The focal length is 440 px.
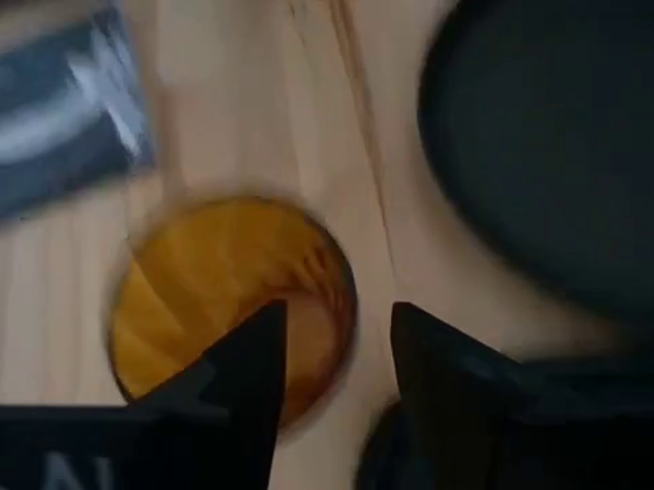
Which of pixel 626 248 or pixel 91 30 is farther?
pixel 91 30

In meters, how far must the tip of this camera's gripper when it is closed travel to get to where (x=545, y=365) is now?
0.164

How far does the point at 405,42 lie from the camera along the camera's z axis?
294mm

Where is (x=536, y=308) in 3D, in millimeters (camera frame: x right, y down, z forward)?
(111, 34, 240)

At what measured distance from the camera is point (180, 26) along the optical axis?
319 mm

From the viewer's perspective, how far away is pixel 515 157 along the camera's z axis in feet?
0.848

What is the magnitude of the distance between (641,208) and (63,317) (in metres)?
0.343

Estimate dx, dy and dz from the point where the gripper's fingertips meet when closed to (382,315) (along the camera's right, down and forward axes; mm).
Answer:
(25, 19, 138)

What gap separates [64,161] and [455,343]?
0.305m

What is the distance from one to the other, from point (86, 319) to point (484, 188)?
252 mm

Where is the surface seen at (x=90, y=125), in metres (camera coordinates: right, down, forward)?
(-0.165, -0.083, 0.299)

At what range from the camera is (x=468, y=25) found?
11.27 inches

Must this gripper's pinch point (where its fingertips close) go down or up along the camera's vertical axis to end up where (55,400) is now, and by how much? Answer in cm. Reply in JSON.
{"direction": "down", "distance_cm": 7.4}

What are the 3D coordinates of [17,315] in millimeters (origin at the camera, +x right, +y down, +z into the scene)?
(-201, 45, 274)

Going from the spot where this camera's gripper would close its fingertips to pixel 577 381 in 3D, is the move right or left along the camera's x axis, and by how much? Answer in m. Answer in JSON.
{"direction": "right", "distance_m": 0.119}

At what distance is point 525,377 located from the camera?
0.229 feet

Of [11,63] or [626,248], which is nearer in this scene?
[626,248]

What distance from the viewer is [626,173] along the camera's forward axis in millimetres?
250

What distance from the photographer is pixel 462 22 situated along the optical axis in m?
0.288

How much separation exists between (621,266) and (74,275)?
32.0 centimetres

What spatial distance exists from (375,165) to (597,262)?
131 millimetres

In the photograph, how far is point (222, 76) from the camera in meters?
0.303

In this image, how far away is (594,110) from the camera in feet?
0.860

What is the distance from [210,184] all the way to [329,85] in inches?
4.01
